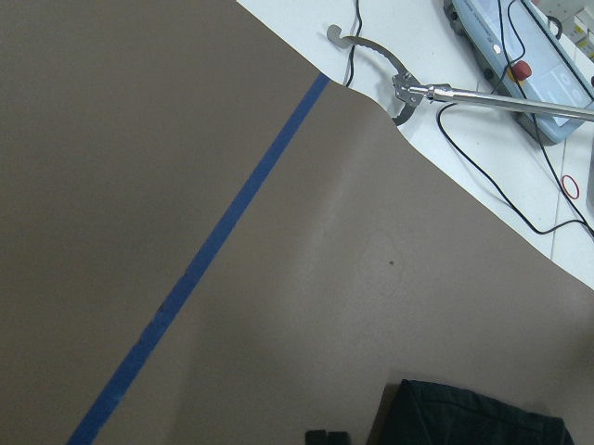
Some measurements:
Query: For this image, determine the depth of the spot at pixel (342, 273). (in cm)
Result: 30.7 centimetres
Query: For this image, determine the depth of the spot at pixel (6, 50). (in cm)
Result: 25.4 centimetres
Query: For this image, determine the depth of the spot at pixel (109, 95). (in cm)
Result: 27.4 centimetres
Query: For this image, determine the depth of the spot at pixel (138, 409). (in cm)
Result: 22.0 centimetres
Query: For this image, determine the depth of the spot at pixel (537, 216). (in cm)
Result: 62.4 centimetres
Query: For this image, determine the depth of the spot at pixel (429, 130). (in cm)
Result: 58.1 centimetres
